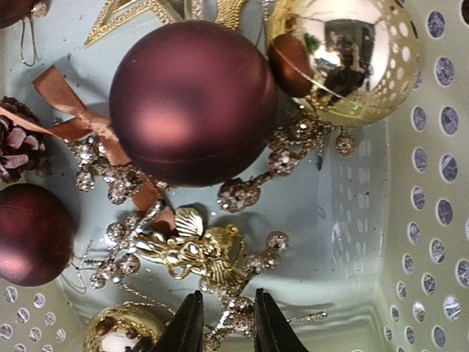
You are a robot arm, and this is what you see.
A mislabeled point sits on the dark red bauble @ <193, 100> although it was supposed to mark the shiny gold ball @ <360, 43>. Is the mistake an offset to the right or left? left
Which direction, left or right in the image, do you nudge the dark red bauble to move it farther from the shiny gold ball? left
If the photo were rotated 90 degrees clockwise, which would be further right: the shiny gold ball or the dark red bauble? the shiny gold ball
To push the basket @ <377, 225> off the farther of the photo's left and right edges, which side of it do I poke, right or left? right
